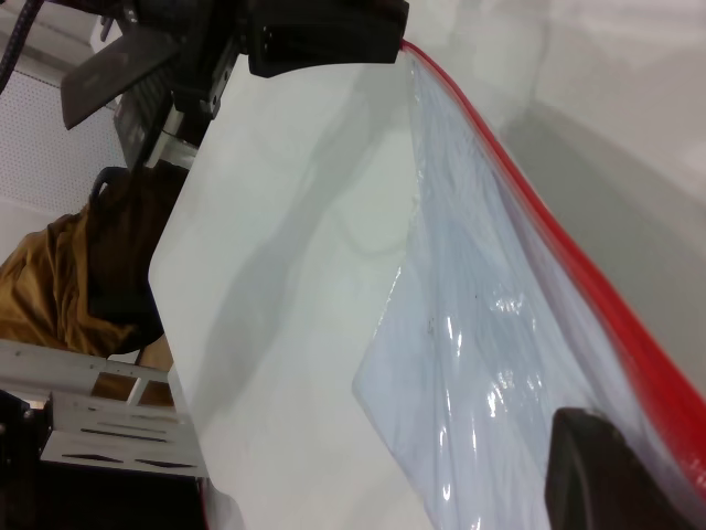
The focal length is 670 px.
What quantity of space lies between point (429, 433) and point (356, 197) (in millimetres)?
196

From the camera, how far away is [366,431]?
1.353ft

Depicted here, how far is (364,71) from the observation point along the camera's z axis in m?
0.524

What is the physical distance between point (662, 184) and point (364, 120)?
26.2 centimetres

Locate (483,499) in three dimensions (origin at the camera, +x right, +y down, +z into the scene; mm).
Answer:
(63, 105, 309)

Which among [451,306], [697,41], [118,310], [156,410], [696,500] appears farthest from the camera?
[118,310]

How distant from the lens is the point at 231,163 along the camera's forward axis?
28.03 inches

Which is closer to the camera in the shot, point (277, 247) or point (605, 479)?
point (605, 479)

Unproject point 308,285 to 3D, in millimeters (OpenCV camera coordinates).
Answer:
(-30, 11, 515)

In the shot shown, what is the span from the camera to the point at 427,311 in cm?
38.1

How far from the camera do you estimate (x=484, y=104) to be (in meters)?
0.395

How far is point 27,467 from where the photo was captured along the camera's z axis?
986mm

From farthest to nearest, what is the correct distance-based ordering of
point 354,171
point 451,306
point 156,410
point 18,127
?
1. point 18,127
2. point 156,410
3. point 354,171
4. point 451,306

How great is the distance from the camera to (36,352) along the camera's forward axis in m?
1.370

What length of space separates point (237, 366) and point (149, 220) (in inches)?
58.00

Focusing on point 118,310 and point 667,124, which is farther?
point 118,310

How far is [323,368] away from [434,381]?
0.125 meters

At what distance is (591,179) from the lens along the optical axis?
1.045 ft

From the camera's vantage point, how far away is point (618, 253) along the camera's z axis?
0.296 m

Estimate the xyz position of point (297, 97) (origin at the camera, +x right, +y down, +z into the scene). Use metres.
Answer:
(-0.045, -0.158, 0.616)

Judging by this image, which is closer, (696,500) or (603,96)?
(696,500)

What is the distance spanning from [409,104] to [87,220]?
1877 mm

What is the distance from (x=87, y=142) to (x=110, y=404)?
189.1cm
